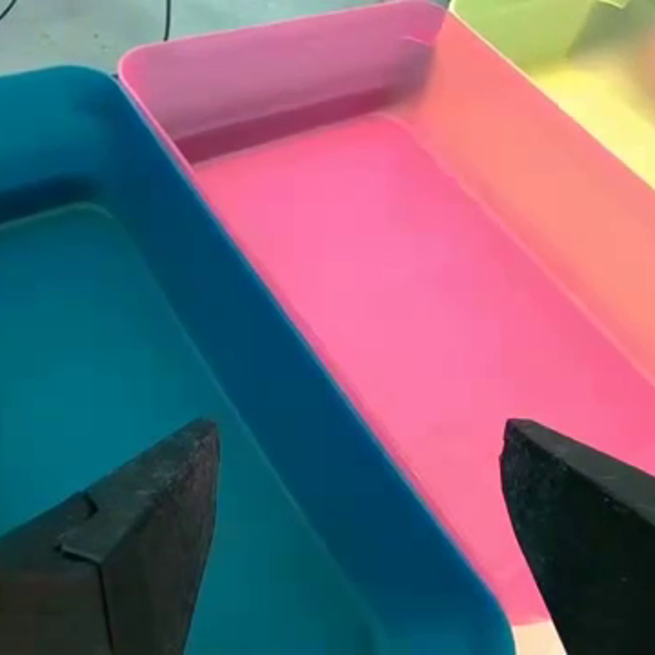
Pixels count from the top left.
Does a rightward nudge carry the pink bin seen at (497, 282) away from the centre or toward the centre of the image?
away from the centre
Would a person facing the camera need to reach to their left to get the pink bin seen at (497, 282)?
yes
